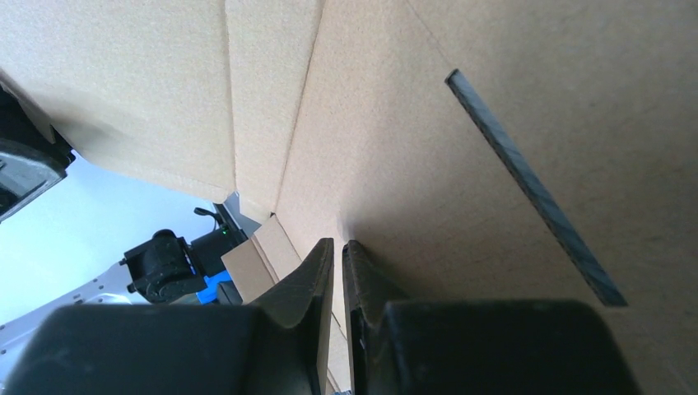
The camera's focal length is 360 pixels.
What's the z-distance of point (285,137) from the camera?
Roughly 16.2 centimetres from the viewpoint.
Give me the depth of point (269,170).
Approximately 20.0 centimetres.
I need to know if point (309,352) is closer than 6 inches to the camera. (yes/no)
Yes
